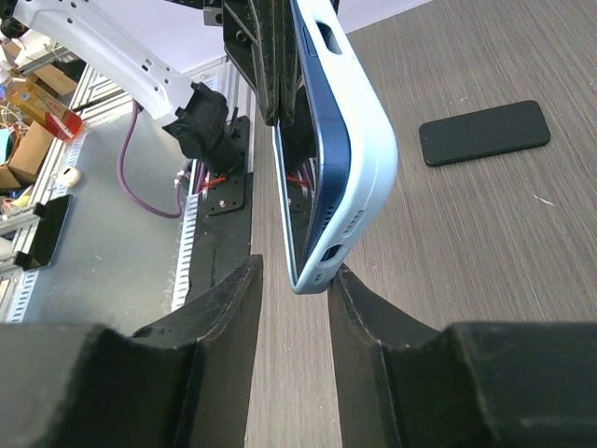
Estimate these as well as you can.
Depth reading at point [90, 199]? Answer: I'd estimate 29.1 inches.
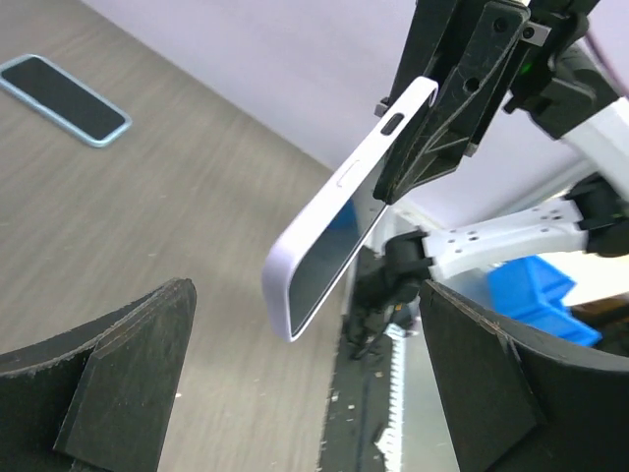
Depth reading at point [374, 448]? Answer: I'd estimate 20.3 inches.
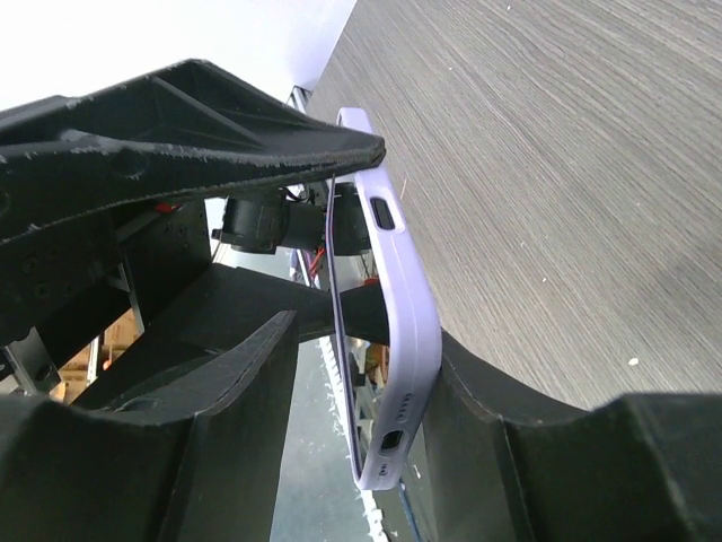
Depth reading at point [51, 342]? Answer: I'd estimate 6.1 inches.
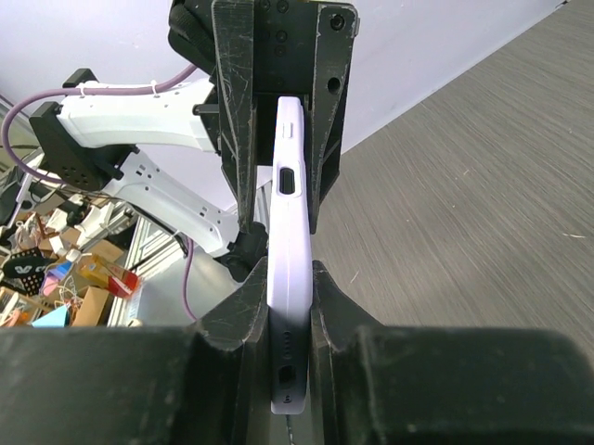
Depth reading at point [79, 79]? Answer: I'd estimate 16.2 inches.
